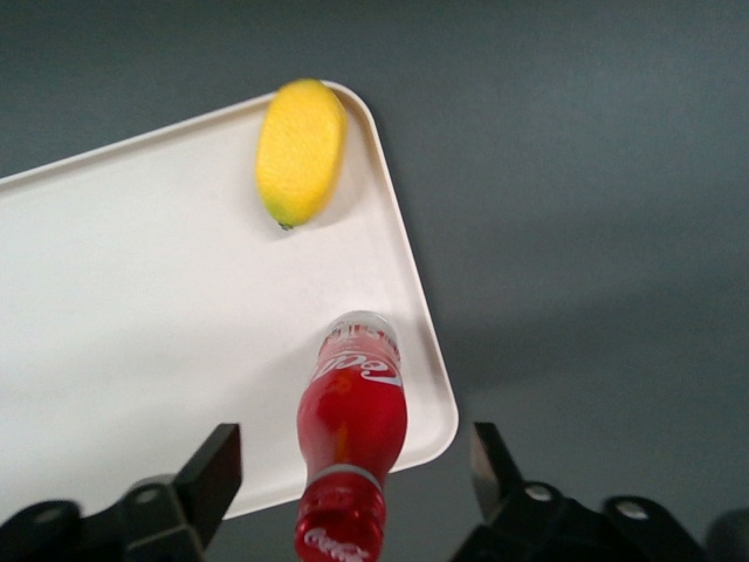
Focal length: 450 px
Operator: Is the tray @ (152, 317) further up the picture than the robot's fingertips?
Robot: Yes.
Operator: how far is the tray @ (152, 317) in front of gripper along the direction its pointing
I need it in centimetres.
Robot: 15.3 cm.
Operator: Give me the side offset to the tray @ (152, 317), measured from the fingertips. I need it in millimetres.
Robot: Left: 146 mm.
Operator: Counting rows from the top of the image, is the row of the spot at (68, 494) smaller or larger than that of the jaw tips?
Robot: Larger.
